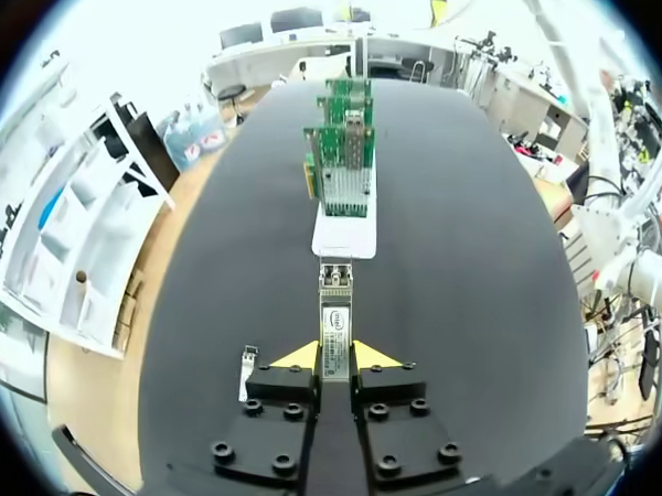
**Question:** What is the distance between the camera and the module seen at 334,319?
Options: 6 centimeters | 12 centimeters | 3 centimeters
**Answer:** 12 centimeters

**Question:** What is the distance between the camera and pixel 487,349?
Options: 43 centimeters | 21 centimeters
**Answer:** 21 centimeters

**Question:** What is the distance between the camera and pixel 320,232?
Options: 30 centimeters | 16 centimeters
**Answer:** 30 centimeters

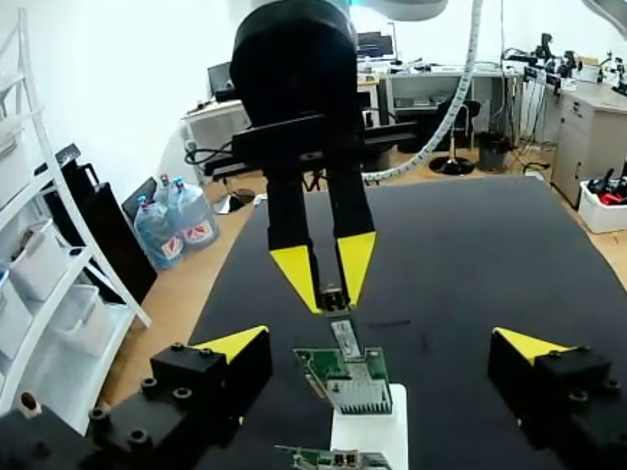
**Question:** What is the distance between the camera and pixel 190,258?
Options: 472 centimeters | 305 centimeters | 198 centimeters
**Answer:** 198 centimeters

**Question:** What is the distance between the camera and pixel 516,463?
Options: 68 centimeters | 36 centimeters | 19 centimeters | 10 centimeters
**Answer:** 19 centimeters

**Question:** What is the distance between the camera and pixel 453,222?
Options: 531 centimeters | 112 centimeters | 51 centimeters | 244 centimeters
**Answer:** 51 centimeters

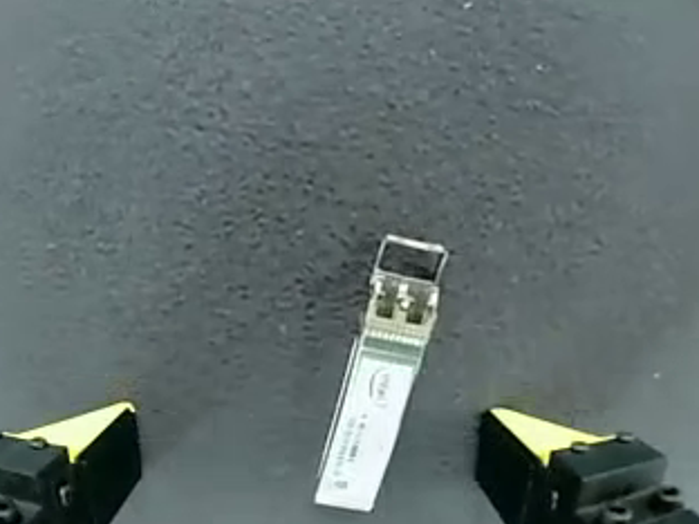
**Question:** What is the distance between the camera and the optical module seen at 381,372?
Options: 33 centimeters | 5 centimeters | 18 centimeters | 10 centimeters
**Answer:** 10 centimeters

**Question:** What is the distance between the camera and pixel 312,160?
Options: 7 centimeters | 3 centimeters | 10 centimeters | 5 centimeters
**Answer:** 10 centimeters

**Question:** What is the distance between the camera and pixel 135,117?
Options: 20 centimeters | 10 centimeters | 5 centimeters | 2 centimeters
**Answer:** 10 centimeters

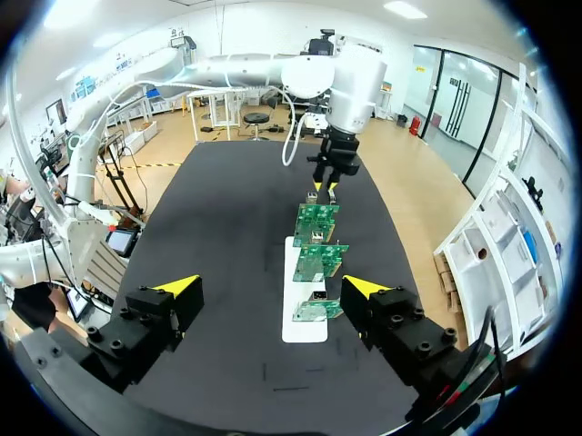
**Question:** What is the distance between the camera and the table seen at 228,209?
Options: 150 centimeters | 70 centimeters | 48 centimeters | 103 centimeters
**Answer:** 48 centimeters

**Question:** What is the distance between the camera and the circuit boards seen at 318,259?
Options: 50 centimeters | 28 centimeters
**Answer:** 28 centimeters

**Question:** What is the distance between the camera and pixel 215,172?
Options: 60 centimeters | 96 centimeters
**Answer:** 60 centimeters

